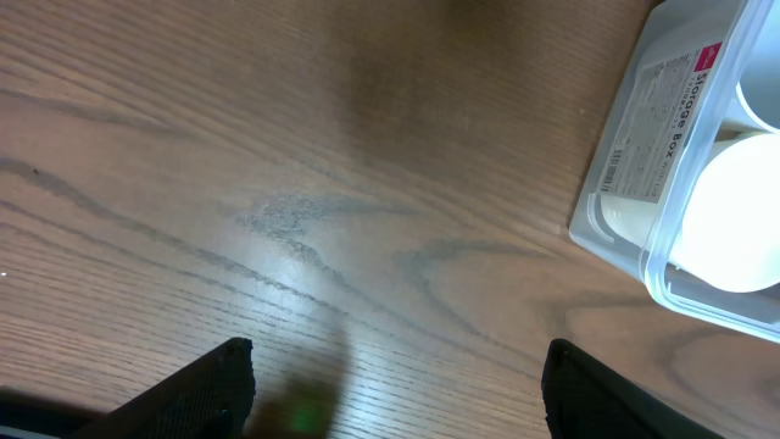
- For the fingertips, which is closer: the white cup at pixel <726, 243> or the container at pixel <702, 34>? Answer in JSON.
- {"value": "white cup"}
